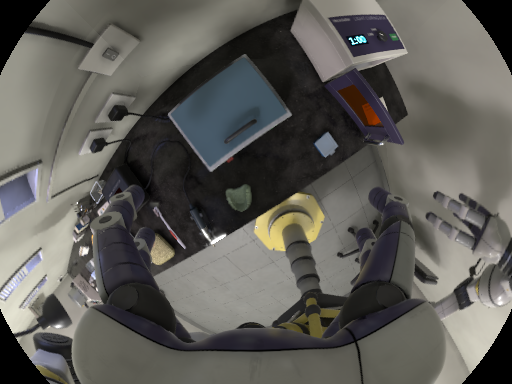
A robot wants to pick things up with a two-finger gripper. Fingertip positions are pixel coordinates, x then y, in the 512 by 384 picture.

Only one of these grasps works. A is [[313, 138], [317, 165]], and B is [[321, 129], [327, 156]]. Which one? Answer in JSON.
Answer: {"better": "B", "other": "slips"}

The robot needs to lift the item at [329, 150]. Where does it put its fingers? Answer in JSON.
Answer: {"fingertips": [[316, 134], [331, 153]]}

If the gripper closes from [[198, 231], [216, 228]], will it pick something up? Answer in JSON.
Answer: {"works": true}

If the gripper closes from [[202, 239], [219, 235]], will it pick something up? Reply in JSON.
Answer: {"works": false, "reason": "off_balance"}

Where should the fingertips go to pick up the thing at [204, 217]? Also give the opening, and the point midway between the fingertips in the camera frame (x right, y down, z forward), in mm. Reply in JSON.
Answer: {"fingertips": [[195, 224], [210, 217]], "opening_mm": 61, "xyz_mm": [-165, 92, 507]}

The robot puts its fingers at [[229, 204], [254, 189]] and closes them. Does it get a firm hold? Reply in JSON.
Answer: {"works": true}

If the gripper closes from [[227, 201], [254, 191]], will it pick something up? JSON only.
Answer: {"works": true}

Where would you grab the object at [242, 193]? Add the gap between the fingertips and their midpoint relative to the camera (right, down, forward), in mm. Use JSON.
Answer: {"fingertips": [[227, 201], [254, 192]], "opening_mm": 84, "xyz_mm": [-44, 15, 480]}

